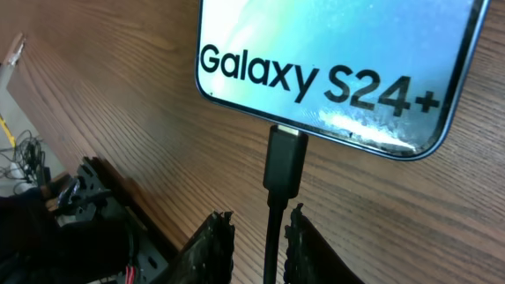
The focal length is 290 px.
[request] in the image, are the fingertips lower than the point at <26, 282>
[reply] No.
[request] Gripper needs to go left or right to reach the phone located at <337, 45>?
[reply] My answer: right.
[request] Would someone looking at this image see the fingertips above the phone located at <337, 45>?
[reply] No.
